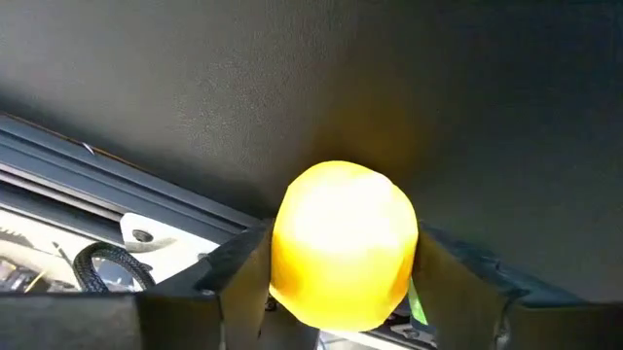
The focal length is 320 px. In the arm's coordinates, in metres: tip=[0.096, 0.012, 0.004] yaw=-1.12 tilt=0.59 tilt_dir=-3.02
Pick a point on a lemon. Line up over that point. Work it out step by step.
Lemon: at (343, 244)
Going straight down, the gripper lands at: (343, 233)
Error right in the picture ≈ 0.001 m
Error up in the picture ≈ 0.018 m (measured parallel to the ground, though from here the point appears below the landing spot)
Picture right, in the arm's axes = (cos(yaw), sin(yaw)) = (cos(-1.12), sin(-1.12)) = (0.436, -0.900)
Picture up, in the arm's axes = (-sin(yaw), cos(yaw)) = (0.900, 0.436)
Move = error right × picture right + error up × picture up = 0.001 × (0.436, -0.900) + 0.018 × (0.900, 0.436) = (0.017, 0.007) m
New position = tip + move = (0.096, 0.012) + (0.017, 0.007) = (0.113, 0.019) m
Distance to move = √(0.017² + 0.007²) = 0.018 m
Lined up before moving (within 0.02 m)? 0.018 < 0.02, so yes
